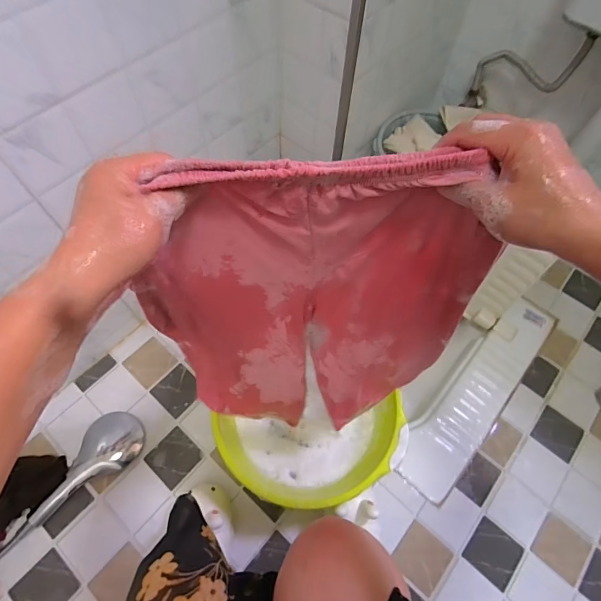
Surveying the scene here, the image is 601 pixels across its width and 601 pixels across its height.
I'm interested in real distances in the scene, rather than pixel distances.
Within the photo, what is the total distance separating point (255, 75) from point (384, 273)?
527 millimetres

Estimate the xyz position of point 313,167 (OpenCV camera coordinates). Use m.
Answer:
(0.010, -0.097, 0.280)

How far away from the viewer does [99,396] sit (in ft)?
2.883

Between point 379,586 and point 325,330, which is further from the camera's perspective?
point 325,330

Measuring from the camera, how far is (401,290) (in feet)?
1.494

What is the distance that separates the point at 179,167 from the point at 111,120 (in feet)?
1.272

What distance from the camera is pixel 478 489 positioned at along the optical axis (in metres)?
0.825

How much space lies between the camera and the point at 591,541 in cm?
78.3

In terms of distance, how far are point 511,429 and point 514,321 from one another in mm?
278

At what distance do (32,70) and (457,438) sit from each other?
0.985 m

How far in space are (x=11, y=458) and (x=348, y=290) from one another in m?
0.348

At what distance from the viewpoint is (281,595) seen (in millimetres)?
349

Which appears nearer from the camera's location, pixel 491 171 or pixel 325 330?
pixel 491 171

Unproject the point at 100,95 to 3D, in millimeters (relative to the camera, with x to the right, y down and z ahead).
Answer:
(-277, -284, 536)

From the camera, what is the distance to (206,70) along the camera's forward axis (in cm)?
63.3

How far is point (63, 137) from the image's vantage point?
1.711 feet

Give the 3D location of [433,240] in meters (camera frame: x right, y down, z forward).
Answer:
(0.127, -0.057, 0.370)

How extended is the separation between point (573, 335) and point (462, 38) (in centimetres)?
77.9

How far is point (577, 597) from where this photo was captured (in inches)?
29.34

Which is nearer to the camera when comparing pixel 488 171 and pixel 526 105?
pixel 488 171

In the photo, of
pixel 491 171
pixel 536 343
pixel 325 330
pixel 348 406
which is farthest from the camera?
pixel 536 343

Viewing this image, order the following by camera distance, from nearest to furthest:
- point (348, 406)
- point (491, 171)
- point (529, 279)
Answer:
1. point (491, 171)
2. point (348, 406)
3. point (529, 279)

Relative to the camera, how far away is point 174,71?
1.954ft
